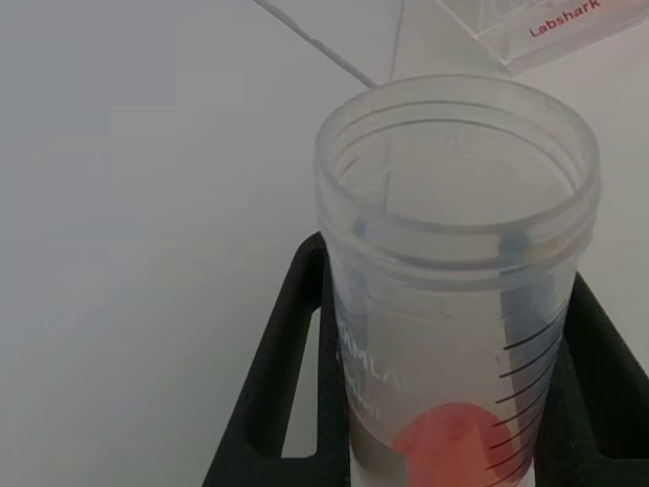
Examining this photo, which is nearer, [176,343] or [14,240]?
[14,240]

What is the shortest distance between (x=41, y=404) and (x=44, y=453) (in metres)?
0.019

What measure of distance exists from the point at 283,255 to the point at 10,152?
143 millimetres

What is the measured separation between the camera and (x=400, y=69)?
0.460m

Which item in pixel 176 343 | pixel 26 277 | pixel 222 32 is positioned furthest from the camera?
pixel 222 32

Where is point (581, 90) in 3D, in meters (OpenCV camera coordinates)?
(0.134, -0.079, 0.344)

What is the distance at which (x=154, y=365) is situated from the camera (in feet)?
1.015

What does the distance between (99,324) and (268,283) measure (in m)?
0.094

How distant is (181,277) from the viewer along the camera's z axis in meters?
0.329

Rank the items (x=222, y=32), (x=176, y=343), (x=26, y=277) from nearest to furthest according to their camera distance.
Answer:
(x=26, y=277) → (x=176, y=343) → (x=222, y=32)

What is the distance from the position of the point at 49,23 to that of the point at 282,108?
130 mm

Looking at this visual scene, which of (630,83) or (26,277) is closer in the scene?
(26,277)

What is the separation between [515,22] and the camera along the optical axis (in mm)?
343

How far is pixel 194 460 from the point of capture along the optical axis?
0.311 metres

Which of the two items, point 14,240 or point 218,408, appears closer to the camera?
point 14,240

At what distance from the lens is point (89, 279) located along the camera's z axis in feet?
0.980

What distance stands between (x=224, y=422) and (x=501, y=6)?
0.806 feet

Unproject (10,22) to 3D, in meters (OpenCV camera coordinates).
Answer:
(-0.134, -0.095, 0.303)

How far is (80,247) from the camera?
0.983 ft

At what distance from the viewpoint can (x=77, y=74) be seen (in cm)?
31.6

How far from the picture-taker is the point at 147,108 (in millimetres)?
337

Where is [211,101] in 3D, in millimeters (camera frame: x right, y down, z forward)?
(-58, -74, 363)

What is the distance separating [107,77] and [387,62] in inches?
8.12
